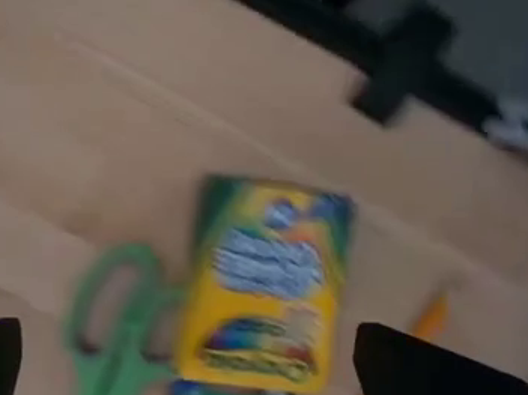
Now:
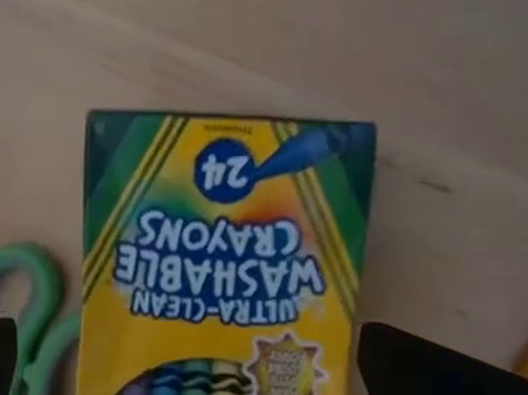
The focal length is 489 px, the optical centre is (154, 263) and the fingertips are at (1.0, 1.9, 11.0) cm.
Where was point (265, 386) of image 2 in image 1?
[289, 332]
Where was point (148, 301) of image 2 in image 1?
[230, 281]
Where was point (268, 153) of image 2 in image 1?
[302, 208]
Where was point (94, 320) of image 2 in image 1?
[200, 289]
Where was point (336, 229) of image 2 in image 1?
[332, 250]
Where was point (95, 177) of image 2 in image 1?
[210, 210]
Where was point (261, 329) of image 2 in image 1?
[290, 301]
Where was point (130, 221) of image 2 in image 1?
[225, 236]
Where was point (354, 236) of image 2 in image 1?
[340, 255]
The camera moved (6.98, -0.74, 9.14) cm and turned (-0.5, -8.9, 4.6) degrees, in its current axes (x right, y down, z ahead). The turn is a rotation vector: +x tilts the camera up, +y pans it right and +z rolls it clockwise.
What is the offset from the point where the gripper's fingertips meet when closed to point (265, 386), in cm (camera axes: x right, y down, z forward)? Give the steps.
In image 1: (289, 332)
Lens distortion: small
With the camera's turn undone = (289, 332) rotated by (0.5, 8.9, -4.6) degrees = (380, 317)
Shift in x = 380 - 265 = 115 px
Pixels from centre = 380 - 154 = 226 px
Depth = (focal length · move right - pixels from centre · move ahead) / shift = (489 · 6.98 - 226 · 9.14) / 115 = (3413.22 - 2065.64) / 115 = 1347.58 / 115 = 11.7 cm
Right of the camera = (x - centre x) · depth / focal length = (265 - 154) · 11.7 / 489 = 2.7 cm
Down from the camera = (y - centre y) · depth / focal length = (386 - 263) · 11.7 / 489 = 2.9 cm
From the fingertips = (right, down, depth) - fingertips = (2.7, 2.9, 11.7) - (1.0, 1.9, 11.0) = (1.7, 1.0, 0.7) cm
Would closing now pinch that exact spot? maybe
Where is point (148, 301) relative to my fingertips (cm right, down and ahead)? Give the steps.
In image 1: (230, 281)
Lens distortion: small
With the camera's turn undone = (230, 281) rotated by (0.5, 8.9, -4.6) degrees = (311, 268)
Shift in x = 311 - 148 = 163 px
Pixels from centre = 311 - 154 = 157 px
Depth = (focal length · move right - pixels from centre · move ahead) / shift = (489 · 6.98 - 157 · 9.14) / 163 = (3413.22 - 1434.98) / 163 = 1978.24 / 163 = 12.1 cm
Right of the camera = (x - centre x) · depth / focal length = (148 - 154) · 12.1 / 489 = -0.1 cm
Down from the camera = (y - centre y) · depth / focal length = (301 - 263) · 12.1 / 489 = 0.9 cm
From the fingertips = (right, down, depth) - fingertips = (-0.1, 0.9, 12.1) - (1.0, 1.9, 11.0) = (-1.1, -1.0, 1.1) cm
Would closing now pinch that exact spot? maybe
